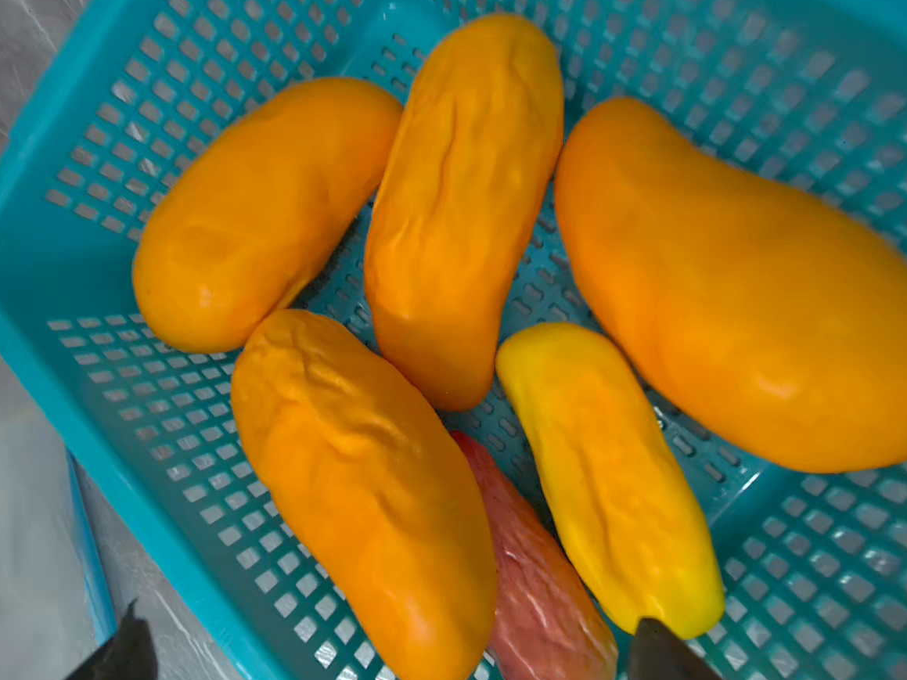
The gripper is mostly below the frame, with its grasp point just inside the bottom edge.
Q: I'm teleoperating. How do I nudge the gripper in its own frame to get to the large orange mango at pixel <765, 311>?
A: right 11.7 centimeters, up 2.3 centimeters, forward 9.2 centimeters
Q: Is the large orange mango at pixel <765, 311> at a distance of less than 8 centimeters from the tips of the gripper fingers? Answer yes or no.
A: no
